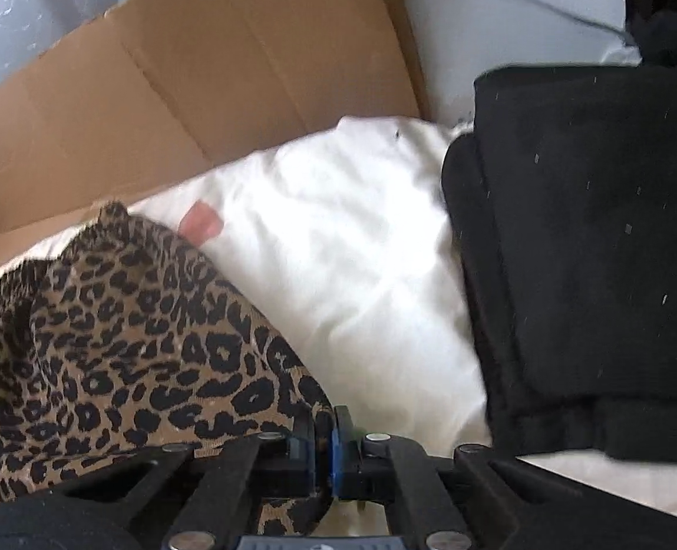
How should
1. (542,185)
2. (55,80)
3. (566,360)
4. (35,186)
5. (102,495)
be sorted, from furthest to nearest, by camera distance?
(35,186) → (55,80) → (542,185) → (566,360) → (102,495)

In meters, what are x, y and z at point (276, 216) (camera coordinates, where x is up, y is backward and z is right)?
(0.045, -0.332, -0.047)

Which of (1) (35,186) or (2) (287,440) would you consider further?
(1) (35,186)

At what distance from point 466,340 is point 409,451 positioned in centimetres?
13.0

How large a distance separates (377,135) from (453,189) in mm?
88

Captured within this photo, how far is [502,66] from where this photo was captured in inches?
13.20

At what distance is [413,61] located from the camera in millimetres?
340

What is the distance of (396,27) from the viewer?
0.316 metres

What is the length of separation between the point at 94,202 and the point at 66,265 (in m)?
0.236

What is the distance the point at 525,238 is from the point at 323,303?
4.89 inches

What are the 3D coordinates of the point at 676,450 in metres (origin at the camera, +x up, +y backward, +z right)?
(-0.074, -0.141, 0.153)

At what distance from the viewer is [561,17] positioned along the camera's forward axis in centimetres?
29.4

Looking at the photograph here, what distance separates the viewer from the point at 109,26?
0.340 metres

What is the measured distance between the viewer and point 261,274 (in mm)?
297

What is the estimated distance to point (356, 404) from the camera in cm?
21.1

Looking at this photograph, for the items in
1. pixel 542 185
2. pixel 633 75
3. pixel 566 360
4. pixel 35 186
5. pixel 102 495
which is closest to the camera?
pixel 102 495

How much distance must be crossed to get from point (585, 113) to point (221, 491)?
31.2cm

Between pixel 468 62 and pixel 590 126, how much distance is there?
13.5 centimetres

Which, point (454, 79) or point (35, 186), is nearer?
point (454, 79)

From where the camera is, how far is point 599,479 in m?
0.153

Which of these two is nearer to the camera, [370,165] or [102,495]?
[102,495]

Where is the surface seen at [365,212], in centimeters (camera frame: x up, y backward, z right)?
(4.3, -30.0, 1.8)

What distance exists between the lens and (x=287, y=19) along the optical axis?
31.1 cm
